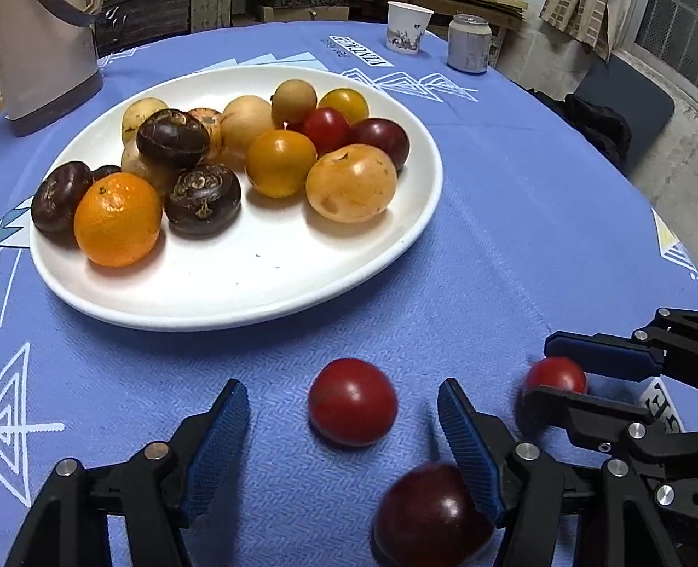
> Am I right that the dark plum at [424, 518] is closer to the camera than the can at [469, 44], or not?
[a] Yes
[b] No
a
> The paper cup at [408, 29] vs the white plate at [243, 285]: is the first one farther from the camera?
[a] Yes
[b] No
a
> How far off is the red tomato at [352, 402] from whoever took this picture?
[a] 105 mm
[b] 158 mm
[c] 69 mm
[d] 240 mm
a
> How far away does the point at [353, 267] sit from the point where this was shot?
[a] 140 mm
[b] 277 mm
a
